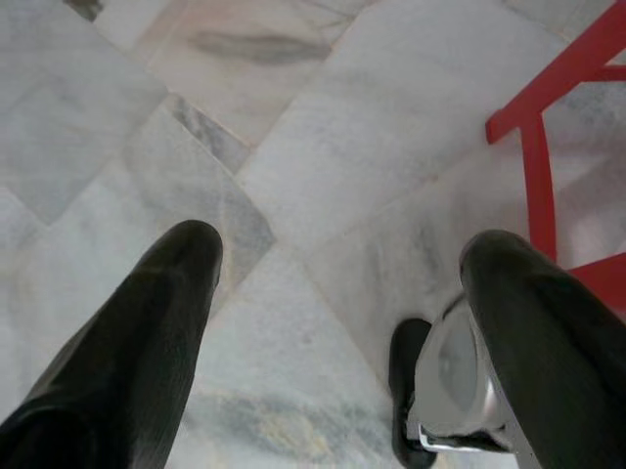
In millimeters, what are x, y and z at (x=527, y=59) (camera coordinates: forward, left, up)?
(632, -355, 284)

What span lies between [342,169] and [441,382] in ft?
1.375

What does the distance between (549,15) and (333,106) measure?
392 millimetres

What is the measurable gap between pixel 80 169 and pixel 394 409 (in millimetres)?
643

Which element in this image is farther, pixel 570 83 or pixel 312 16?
pixel 312 16

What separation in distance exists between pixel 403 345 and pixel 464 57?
0.475 meters

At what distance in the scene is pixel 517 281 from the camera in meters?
0.077

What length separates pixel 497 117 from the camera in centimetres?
57.8

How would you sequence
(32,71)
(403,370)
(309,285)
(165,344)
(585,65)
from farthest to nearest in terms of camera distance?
(32,71), (309,285), (403,370), (585,65), (165,344)

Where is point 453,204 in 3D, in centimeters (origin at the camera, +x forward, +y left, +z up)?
(59.6, -21.8, 4.4)

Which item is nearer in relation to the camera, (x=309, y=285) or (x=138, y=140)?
(x=309, y=285)

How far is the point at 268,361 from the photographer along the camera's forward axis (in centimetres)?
58.2

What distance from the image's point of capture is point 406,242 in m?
0.593

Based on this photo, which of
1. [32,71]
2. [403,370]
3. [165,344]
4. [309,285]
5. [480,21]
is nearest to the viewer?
[165,344]

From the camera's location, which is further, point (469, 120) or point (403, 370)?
point (469, 120)

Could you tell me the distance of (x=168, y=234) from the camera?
9.4 centimetres

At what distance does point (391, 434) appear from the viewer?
0.546 m

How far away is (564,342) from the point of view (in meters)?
0.062

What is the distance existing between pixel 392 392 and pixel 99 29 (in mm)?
834

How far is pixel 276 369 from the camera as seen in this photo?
579mm

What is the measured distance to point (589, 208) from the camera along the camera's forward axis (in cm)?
57.2

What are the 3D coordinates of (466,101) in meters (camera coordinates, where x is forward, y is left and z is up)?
(0.628, -0.251, 0.213)

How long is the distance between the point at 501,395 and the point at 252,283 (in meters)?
0.543
